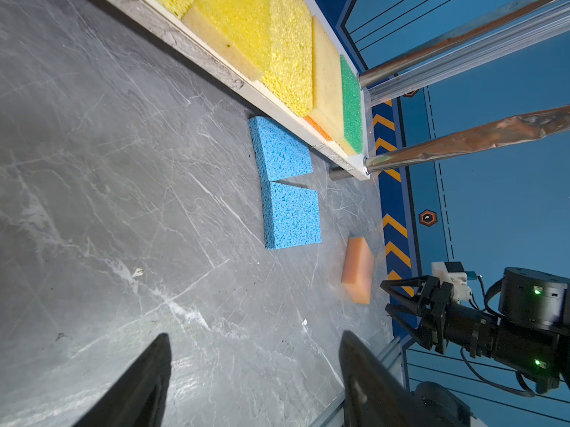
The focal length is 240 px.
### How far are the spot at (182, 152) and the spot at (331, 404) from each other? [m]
0.409 meters

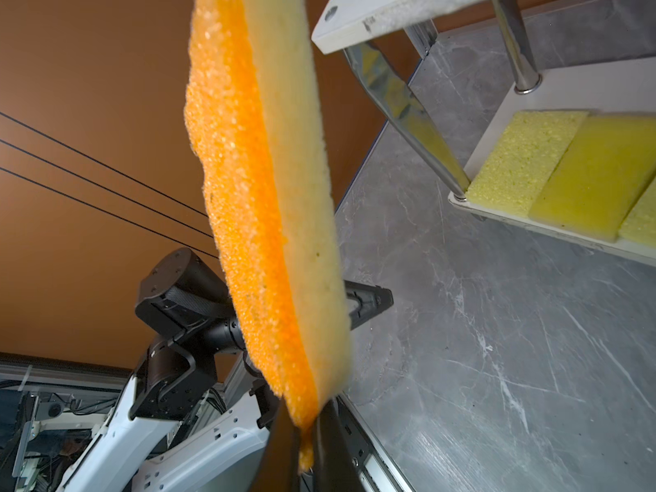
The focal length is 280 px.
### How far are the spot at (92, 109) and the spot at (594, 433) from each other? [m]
0.758 meters

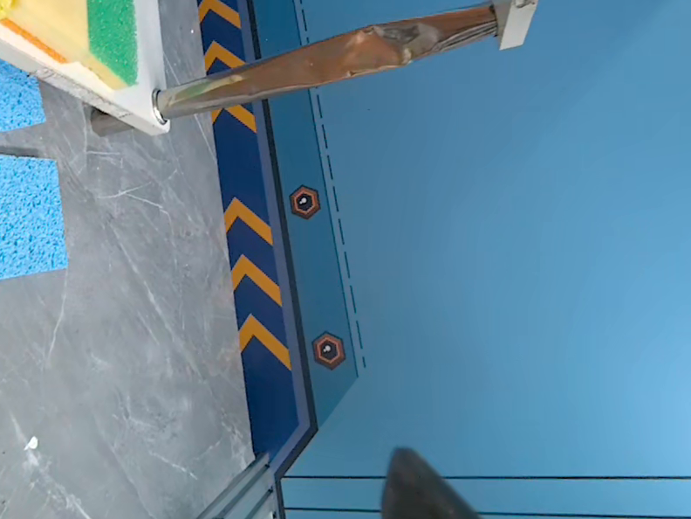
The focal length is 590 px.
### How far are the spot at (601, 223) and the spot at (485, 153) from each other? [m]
0.148 meters

